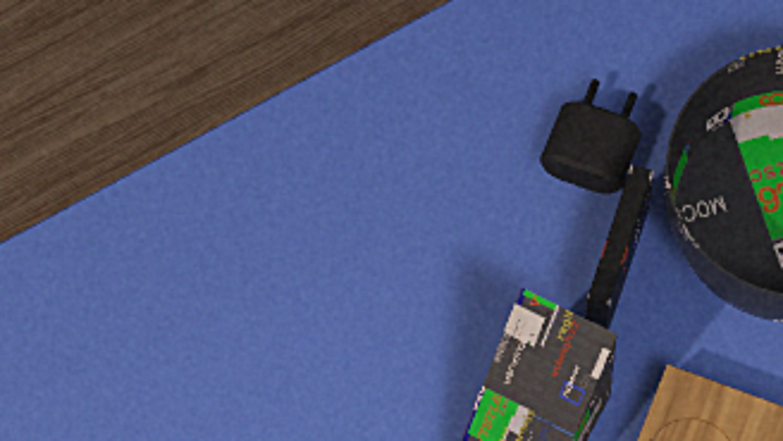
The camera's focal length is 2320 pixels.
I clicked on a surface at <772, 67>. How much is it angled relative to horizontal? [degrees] 86°.
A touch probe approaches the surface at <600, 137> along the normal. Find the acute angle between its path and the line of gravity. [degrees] 2°.
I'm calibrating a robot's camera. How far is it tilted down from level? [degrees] 68°.
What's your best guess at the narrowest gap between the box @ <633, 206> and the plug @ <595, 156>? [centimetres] 0.5 centimetres.
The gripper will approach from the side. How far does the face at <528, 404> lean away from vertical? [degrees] 45°.
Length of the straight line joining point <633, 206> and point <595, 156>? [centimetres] 4.5 centimetres.
